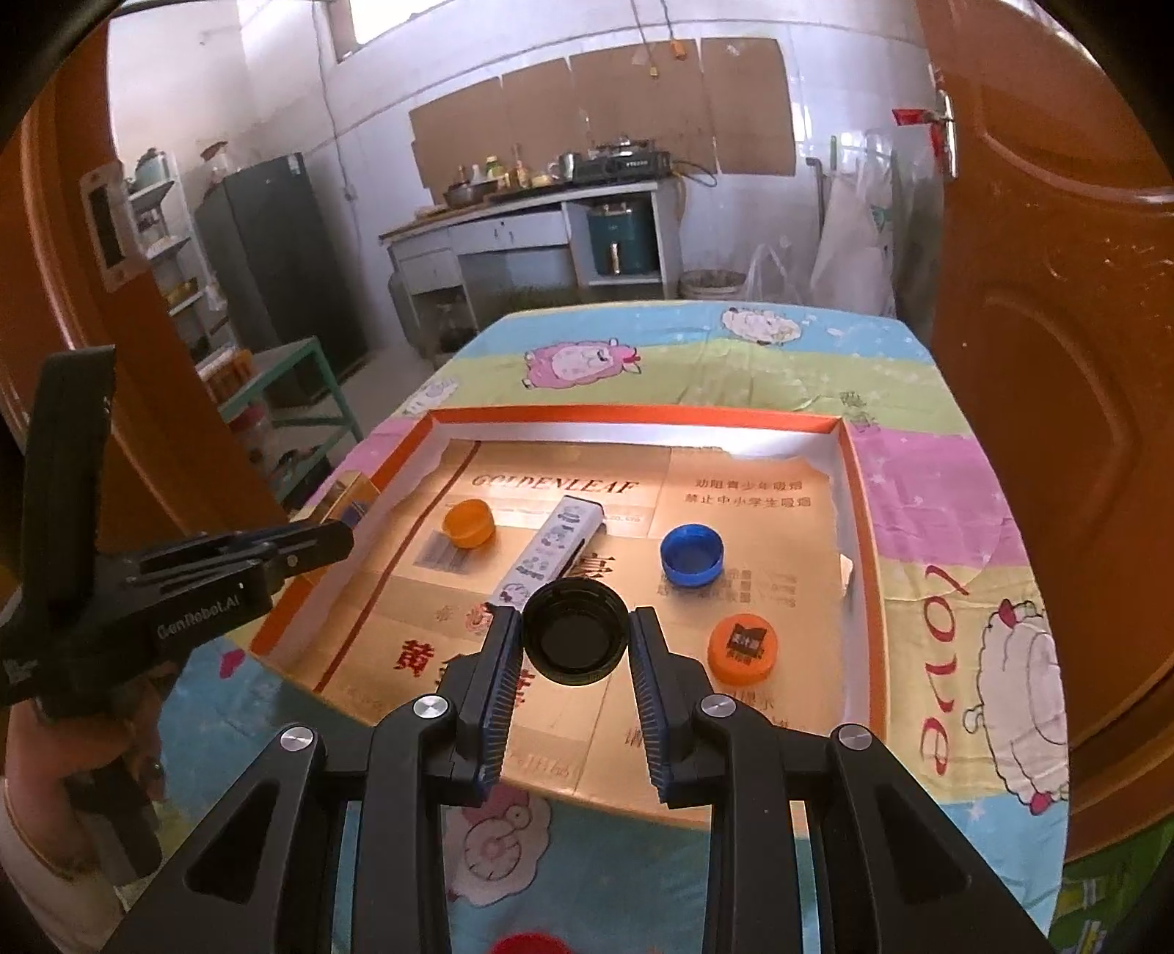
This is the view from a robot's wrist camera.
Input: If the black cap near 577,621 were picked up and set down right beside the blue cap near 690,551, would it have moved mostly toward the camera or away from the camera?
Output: away from the camera
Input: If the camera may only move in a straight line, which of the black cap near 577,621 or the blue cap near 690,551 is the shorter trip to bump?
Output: the black cap
